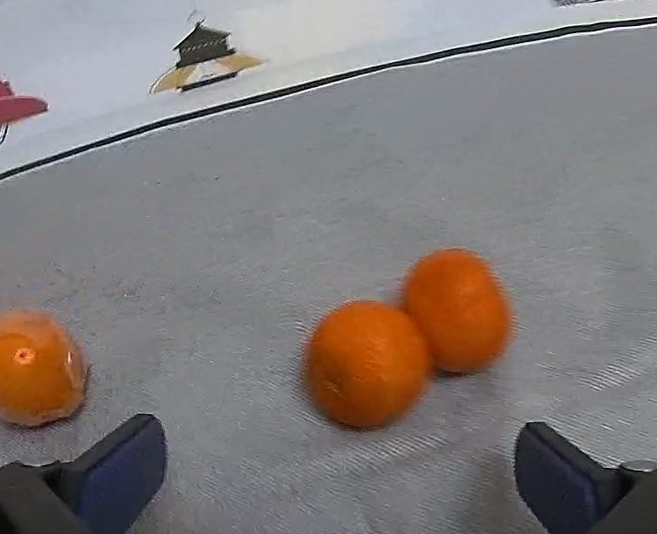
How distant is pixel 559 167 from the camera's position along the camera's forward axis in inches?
10.08

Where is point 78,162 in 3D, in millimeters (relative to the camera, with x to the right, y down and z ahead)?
(-122, -51, 308)

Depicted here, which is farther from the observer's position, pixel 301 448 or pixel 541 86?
pixel 541 86

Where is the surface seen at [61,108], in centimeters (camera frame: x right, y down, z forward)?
(-14.9, -8.8, 34.7)

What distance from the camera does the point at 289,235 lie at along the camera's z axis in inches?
9.82

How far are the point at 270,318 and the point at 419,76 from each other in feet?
0.52

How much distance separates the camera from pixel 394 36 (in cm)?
34.8

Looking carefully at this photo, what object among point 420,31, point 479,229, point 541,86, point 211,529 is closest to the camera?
point 211,529

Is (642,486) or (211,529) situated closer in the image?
(642,486)

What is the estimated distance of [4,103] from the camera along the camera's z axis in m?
0.36

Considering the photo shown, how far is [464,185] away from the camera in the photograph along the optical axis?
0.836ft

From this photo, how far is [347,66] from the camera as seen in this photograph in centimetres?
33.1

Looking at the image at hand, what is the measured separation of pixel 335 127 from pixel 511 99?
8.2 centimetres

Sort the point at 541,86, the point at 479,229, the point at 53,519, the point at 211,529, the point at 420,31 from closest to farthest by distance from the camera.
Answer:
the point at 53,519
the point at 211,529
the point at 479,229
the point at 541,86
the point at 420,31

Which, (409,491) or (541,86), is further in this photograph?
(541,86)

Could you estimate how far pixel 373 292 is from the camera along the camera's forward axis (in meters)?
0.22

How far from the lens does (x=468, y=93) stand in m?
0.30

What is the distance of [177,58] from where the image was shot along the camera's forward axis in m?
0.36

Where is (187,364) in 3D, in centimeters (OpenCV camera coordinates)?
(-4.6, 3.1, 21.2)

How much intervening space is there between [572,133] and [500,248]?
3.14 inches

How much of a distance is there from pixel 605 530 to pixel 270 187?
0.21 m

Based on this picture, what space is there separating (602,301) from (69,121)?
10.97 inches

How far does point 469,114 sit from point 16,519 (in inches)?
10.16
